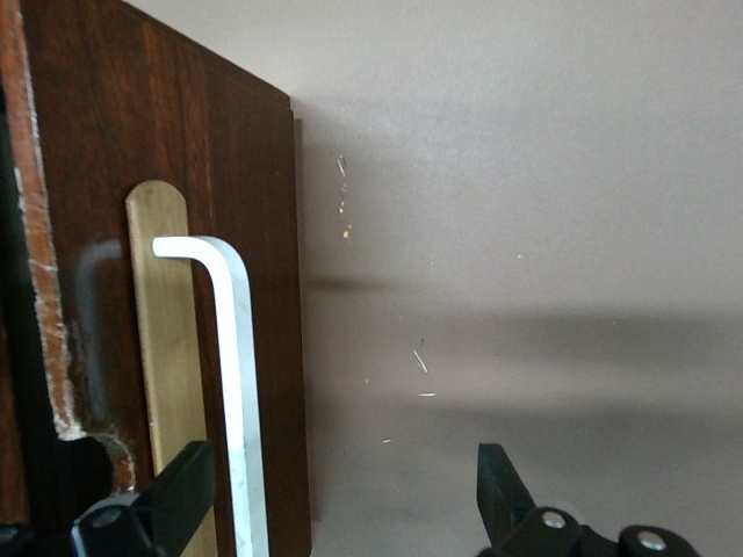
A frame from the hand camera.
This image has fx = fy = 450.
Specify the displacement of the fingertips to the white handle, resolved along the gripper's left-right, up-down and forward-back axes. (Unit: centimetres)

4.3 cm left, 7.0 cm up, 0.1 cm forward

